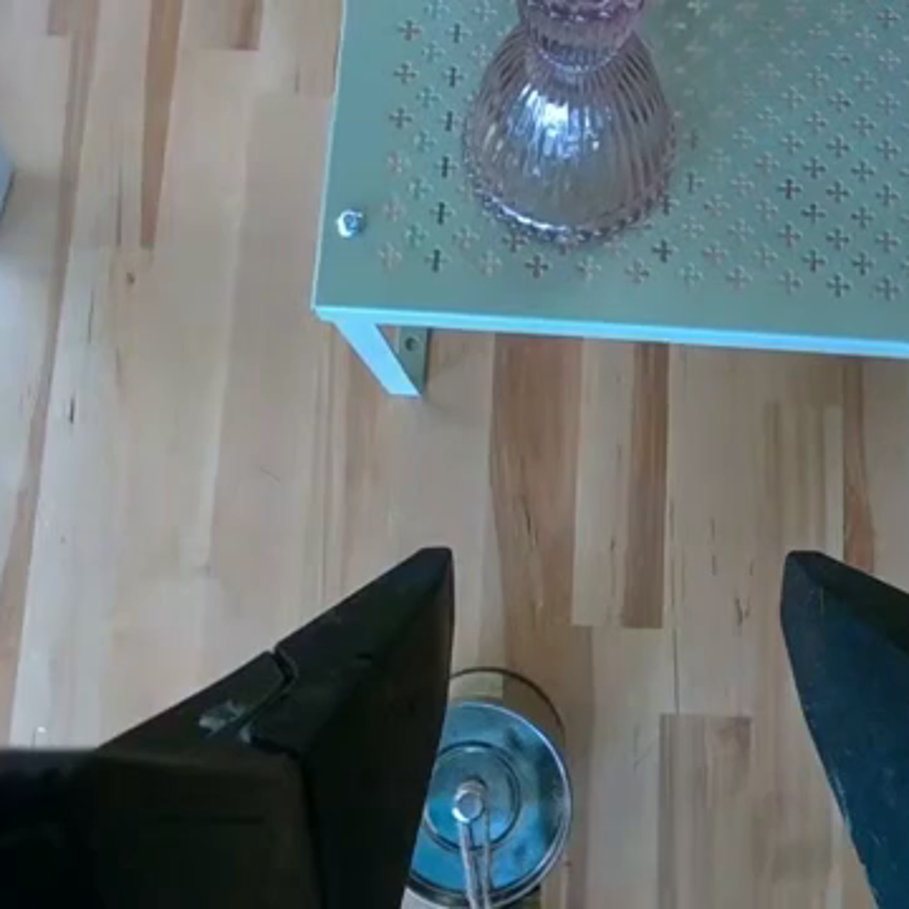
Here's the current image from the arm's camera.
the silvery holder at (486, 796) side-to-side offset (inches; count right as positive) = -1.4
estimated depth of the silvery holder at (486, 796) (inches) = 12.1
tool-frame up/down offset to the silvery holder at (486, 796) (inches; positive means down) = +6.6
